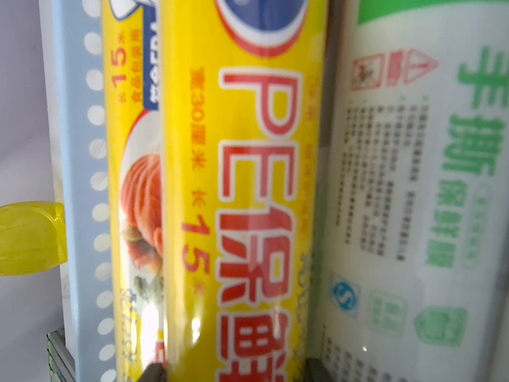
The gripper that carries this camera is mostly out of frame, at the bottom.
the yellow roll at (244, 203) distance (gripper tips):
6.0 centimetres.
